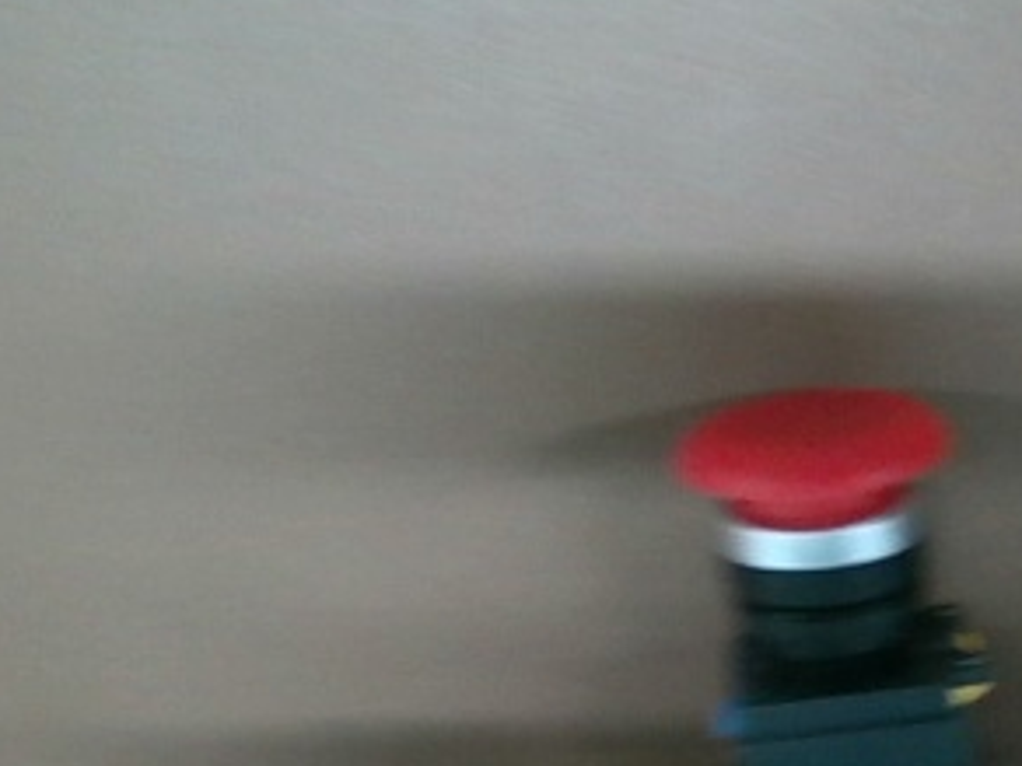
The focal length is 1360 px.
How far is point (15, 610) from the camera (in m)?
0.220
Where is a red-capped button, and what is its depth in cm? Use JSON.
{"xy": [796, 456], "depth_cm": 18.6}
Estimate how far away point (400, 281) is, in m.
0.209
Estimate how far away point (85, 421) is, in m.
0.214
